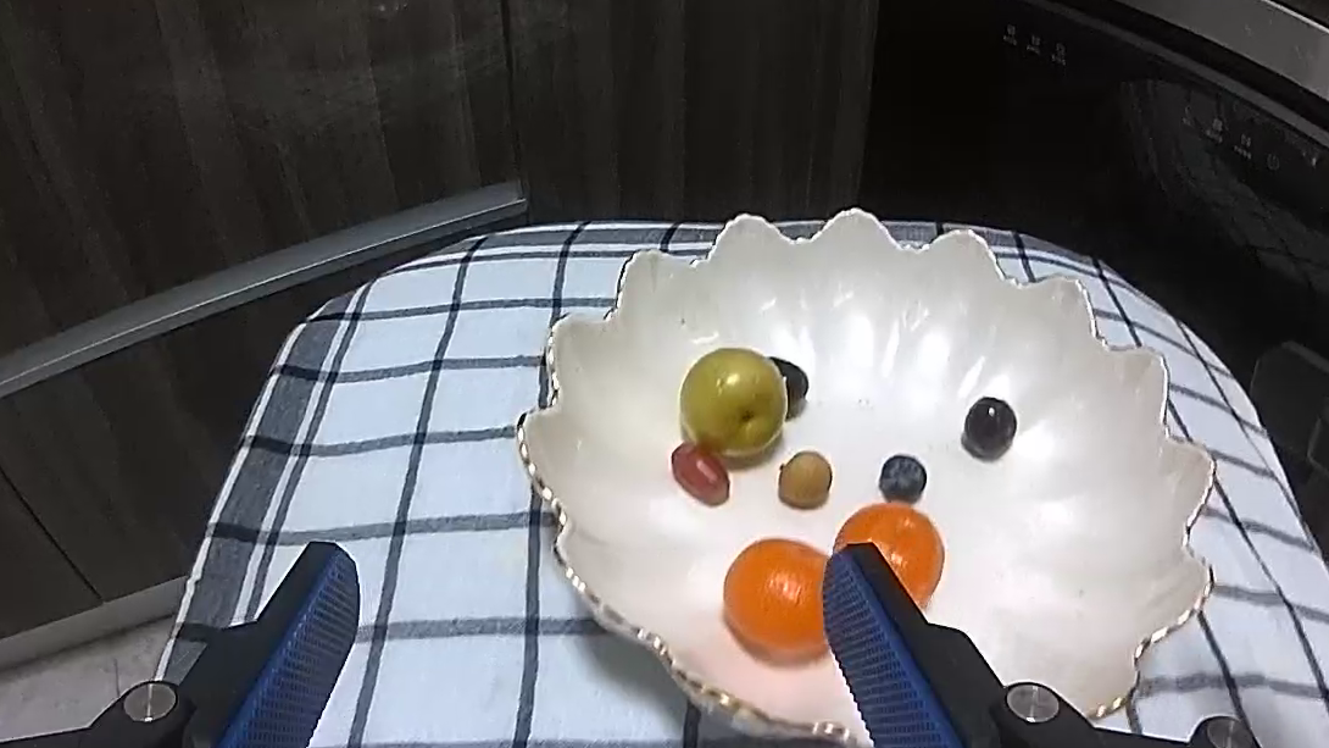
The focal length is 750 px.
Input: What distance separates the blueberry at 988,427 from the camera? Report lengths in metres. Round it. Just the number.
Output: 0.32
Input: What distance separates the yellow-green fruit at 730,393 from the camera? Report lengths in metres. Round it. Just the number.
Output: 0.31
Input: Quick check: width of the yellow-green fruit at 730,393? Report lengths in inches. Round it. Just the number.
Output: 2
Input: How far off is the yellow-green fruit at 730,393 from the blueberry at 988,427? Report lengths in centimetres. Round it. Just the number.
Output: 13
